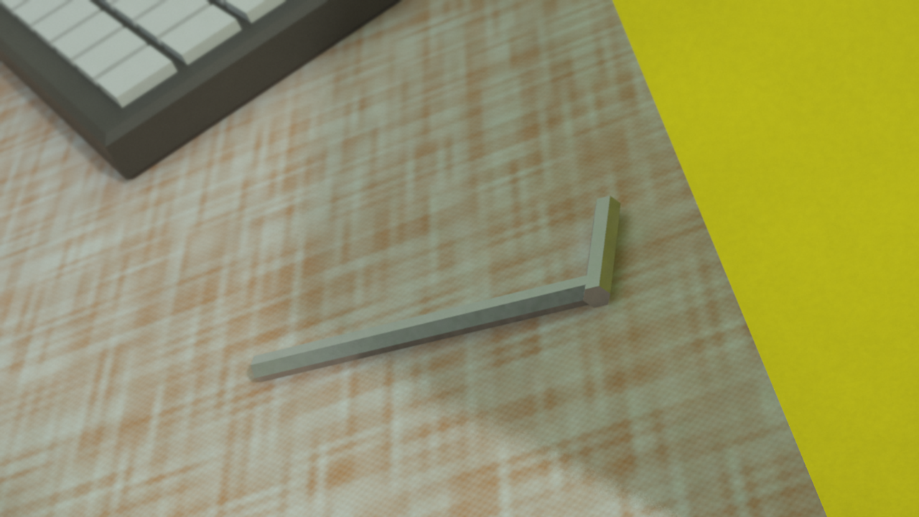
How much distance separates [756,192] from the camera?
0.21 m

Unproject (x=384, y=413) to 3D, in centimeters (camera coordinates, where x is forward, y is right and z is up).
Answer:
(33.0, -1.3, -2.8)

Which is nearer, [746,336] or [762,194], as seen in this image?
[762,194]

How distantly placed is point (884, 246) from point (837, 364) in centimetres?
1.8

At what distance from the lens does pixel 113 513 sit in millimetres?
339

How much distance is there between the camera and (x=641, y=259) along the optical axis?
33.5cm

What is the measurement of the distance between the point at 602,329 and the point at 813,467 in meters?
0.09

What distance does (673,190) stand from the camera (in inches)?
13.69

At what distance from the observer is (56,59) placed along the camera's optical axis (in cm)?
48.5

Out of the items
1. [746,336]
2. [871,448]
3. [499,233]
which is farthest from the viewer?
[499,233]

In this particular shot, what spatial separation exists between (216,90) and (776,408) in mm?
199

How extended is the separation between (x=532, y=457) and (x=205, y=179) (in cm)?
15.3

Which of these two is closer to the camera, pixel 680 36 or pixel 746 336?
pixel 680 36

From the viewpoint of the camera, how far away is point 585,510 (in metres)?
0.29

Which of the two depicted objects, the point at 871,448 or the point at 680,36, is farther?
the point at 871,448

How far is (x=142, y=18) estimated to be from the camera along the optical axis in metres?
0.47

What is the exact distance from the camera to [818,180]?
20.9 centimetres

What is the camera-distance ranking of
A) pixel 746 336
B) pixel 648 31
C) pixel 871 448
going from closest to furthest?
pixel 648 31
pixel 871 448
pixel 746 336

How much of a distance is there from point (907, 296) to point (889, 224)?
1.1 cm

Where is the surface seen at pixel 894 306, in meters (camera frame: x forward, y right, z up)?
(0.219, 0.052, -0.006)

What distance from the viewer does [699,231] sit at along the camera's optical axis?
1.096 ft

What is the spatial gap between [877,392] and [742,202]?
3.4 cm

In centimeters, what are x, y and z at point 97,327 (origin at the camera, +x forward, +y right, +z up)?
(39.5, -7.8, -1.5)
